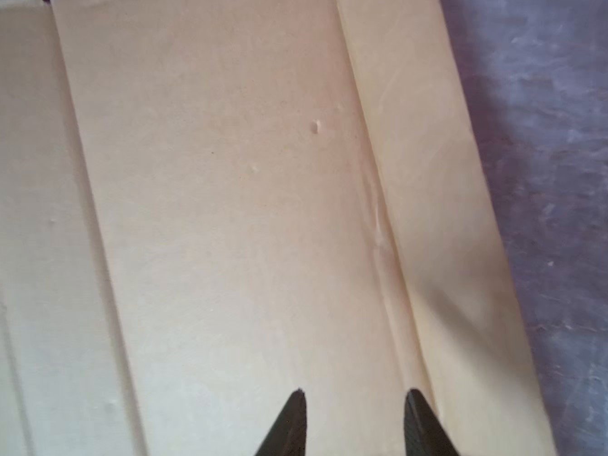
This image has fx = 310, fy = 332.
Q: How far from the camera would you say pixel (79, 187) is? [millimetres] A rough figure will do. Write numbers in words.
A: one hundred ninety-three millimetres
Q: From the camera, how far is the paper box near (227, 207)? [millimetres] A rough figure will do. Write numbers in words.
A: one hundred seventy-four millimetres
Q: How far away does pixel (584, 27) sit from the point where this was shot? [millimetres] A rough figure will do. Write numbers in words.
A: one hundred forty millimetres
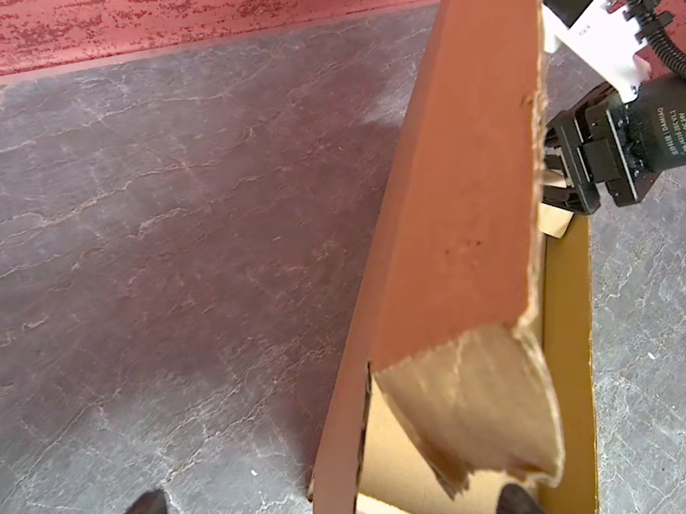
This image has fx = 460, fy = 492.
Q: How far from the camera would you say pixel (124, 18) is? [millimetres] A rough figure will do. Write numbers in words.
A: four hundred sixteen millimetres
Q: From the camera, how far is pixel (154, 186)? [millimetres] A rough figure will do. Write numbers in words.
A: three hundred sixty-three millimetres
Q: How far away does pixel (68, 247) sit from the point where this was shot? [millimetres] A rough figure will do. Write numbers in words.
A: three hundred twenty-four millimetres
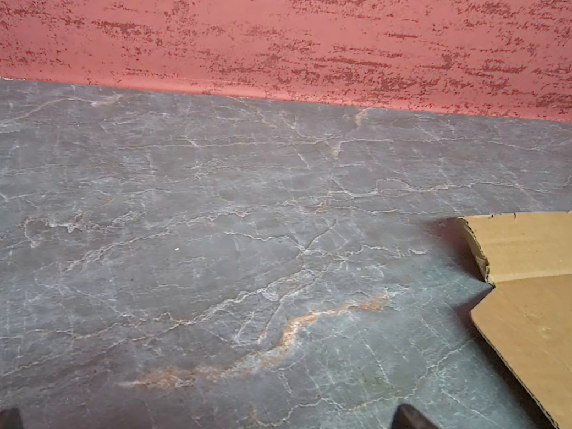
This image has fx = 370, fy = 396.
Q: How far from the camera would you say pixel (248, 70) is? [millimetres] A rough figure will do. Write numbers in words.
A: four hundred thirty-four millimetres
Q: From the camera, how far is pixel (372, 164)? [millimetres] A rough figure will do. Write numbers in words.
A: three hundred seventy-two millimetres
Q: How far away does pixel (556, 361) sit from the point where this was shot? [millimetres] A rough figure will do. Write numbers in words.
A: two hundred fifty-nine millimetres
